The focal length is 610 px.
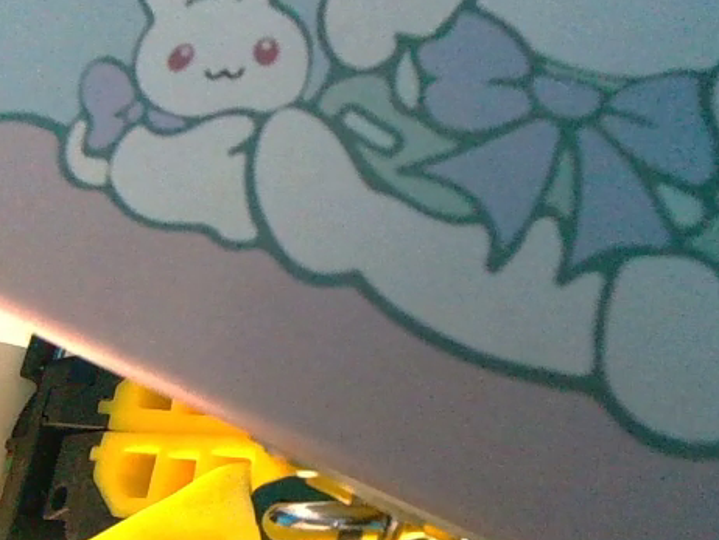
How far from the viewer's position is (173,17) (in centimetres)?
6.2

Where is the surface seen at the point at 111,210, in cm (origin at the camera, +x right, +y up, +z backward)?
(-2.5, 0.6, -6.0)

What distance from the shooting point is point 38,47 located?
2.48 inches

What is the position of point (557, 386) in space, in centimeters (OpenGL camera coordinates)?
(1.7, -1.0, -5.3)

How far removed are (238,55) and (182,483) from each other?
109mm

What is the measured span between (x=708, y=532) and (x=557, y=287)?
0.94 inches

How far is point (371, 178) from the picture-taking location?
0.06 metres

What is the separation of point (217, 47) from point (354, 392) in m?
0.04

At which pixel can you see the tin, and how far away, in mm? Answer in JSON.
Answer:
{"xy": [461, 131], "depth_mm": 58}

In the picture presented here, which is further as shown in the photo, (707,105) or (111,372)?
(111,372)

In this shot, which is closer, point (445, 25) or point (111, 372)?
point (445, 25)

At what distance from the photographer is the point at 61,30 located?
0.206ft

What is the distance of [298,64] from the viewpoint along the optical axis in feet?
0.20

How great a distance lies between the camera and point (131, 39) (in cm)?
6.2

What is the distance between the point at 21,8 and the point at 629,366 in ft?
0.23

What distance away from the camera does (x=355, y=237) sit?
0.06 metres

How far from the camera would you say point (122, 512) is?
13.6 centimetres

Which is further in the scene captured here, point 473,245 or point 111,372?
point 111,372
